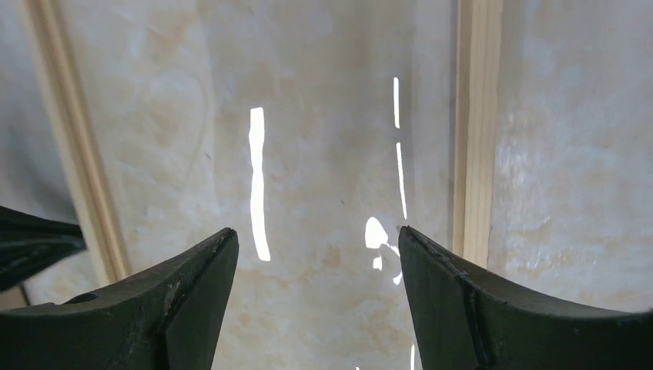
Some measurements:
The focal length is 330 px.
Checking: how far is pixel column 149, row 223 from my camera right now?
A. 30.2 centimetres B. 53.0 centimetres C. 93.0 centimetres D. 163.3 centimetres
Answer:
A. 30.2 centimetres
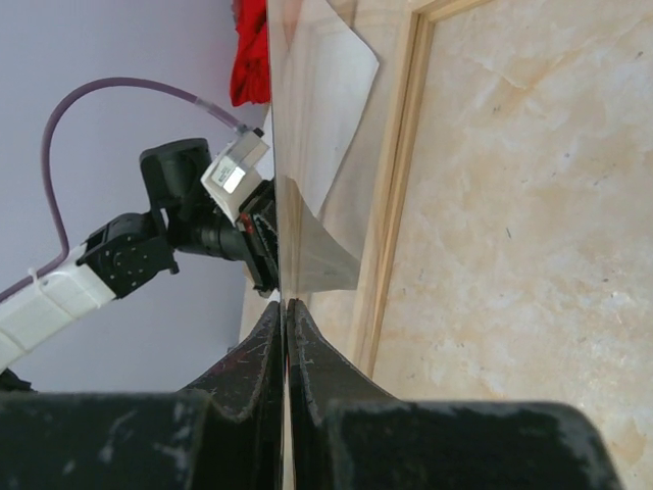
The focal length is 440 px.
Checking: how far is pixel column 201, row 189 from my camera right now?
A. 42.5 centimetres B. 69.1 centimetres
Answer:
A. 42.5 centimetres
